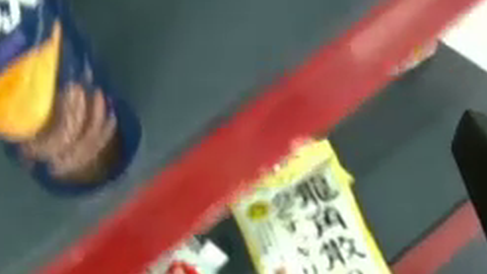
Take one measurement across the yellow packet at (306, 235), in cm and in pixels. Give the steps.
Physical size ≈ 12.7 cm
Endpoints: (251, 257), (361, 214)
Apparent size = √((361 - 251)² + (257 - 214)²) = 118 px
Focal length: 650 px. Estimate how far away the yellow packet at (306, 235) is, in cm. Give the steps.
Distance from the camera = focal length · physical size / apparent size = 650 · 12.7 / 118 = 70.0 cm
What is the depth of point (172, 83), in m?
0.351
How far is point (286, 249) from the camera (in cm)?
70.3
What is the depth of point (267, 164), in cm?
35.1
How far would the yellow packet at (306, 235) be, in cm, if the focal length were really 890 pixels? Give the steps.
Distance from the camera = focal length · physical size / apparent size = 890 · 12.7 / 118 = 95.8 cm
